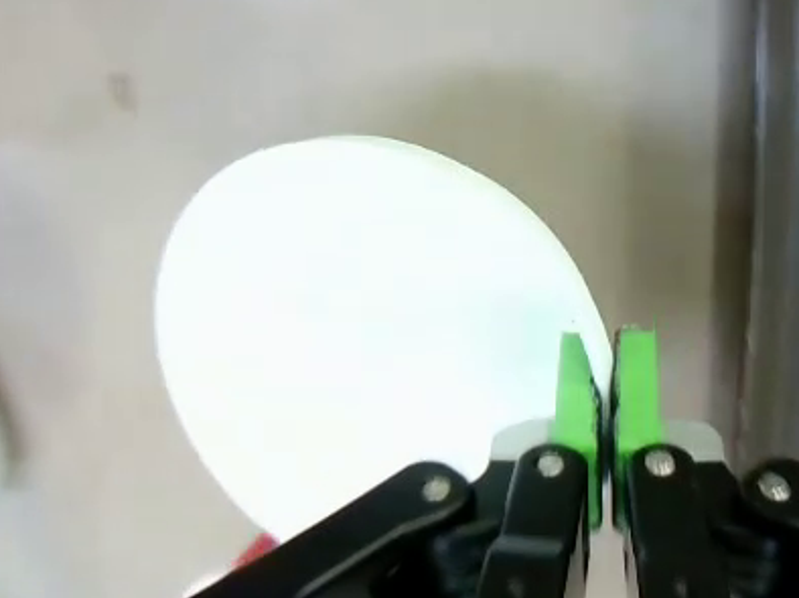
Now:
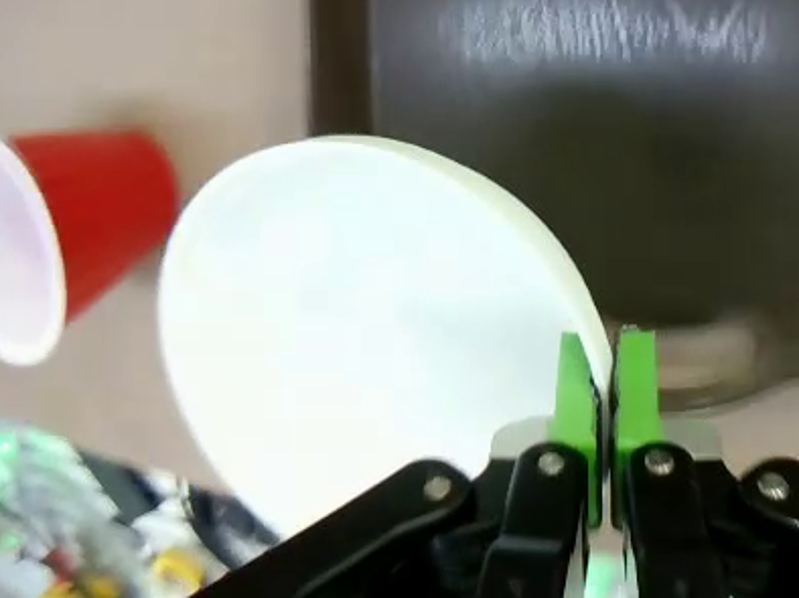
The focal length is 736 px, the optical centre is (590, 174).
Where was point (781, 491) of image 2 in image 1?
on the gripper
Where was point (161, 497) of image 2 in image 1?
out of view
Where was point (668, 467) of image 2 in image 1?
on the gripper
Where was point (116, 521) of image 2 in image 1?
out of view
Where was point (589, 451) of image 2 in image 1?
on the gripper
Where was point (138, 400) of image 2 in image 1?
out of view
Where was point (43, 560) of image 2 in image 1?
out of view
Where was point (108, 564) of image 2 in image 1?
out of view
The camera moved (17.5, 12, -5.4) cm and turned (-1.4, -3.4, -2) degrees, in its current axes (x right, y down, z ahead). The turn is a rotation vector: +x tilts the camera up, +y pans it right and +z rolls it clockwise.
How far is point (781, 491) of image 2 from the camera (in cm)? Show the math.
Same point in image 1: it moves with the camera, so can't triangulate
Depth by eye ~ 9.8 cm
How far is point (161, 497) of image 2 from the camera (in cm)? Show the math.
Same point in image 1: out of view, so can't triangulate
Depth by eye ~ 56.6 cm
